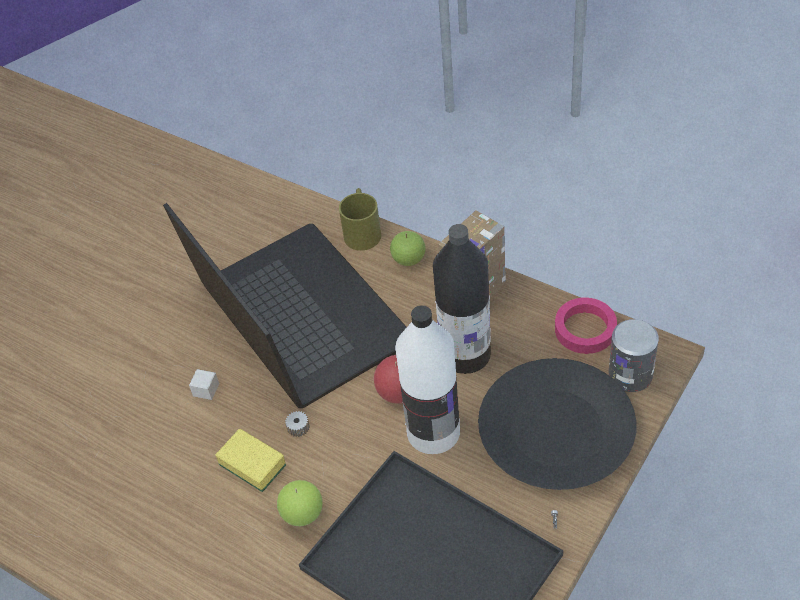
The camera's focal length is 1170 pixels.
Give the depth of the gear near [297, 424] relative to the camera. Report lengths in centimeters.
194 cm
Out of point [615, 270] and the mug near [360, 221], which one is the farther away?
Point [615, 270]
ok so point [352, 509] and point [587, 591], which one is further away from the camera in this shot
Point [587, 591]
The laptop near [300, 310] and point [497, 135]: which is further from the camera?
Point [497, 135]
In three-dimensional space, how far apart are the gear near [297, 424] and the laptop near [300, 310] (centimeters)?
25 cm
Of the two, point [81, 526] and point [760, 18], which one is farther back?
Point [760, 18]
